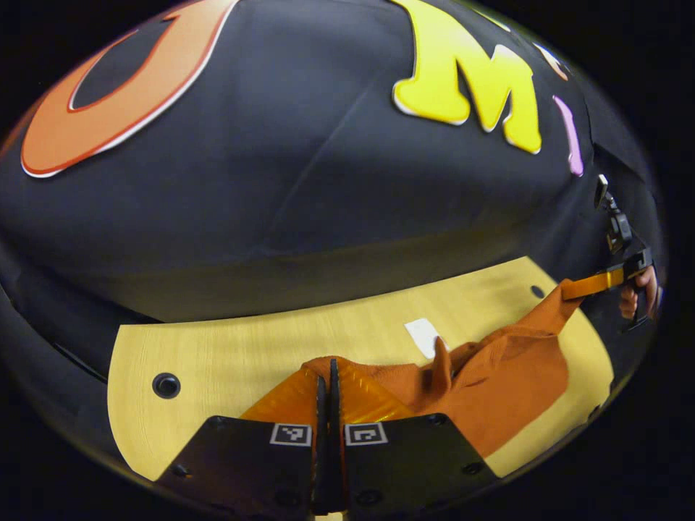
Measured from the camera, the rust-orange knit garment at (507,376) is 9.9 inches away.
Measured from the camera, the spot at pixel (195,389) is 8.3 inches away.
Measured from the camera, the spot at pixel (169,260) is 6.9 inches away.
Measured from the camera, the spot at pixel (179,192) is 5.5 inches away.
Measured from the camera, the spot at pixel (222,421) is 2.2 inches away.
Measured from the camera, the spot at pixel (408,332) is 13.6 inches away.
